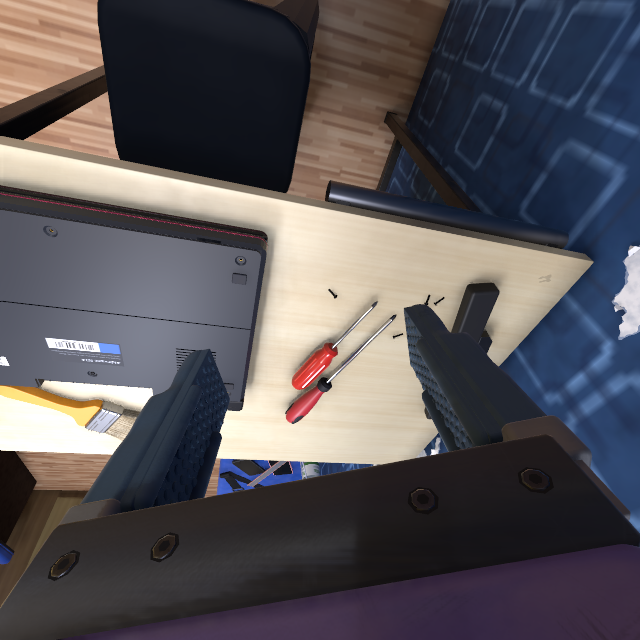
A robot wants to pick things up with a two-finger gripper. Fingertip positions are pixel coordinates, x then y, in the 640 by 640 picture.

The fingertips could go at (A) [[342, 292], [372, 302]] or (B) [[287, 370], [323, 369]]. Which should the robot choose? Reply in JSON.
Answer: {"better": "B", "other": "off_balance"}

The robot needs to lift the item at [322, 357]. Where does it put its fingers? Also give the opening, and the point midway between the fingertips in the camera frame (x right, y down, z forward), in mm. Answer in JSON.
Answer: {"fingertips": [[317, 337], [344, 348]], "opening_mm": 40, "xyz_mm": [14, 29, 431]}

